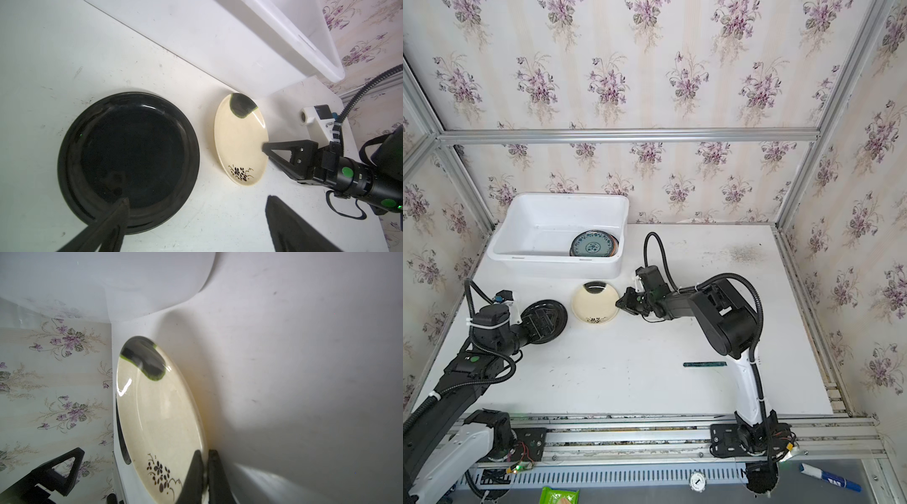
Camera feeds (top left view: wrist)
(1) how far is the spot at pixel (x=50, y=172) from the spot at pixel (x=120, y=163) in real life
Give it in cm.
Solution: Approximately 5.9cm.
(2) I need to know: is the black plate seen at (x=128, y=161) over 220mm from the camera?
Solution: No.
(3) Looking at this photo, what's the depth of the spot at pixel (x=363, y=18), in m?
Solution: Approximately 0.448m.
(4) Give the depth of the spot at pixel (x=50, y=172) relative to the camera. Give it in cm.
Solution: Approximately 13.5cm.
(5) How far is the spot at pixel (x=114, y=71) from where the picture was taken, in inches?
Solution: Approximately 7.7in.
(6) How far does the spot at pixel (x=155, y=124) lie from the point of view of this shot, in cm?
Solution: Approximately 19.4cm.
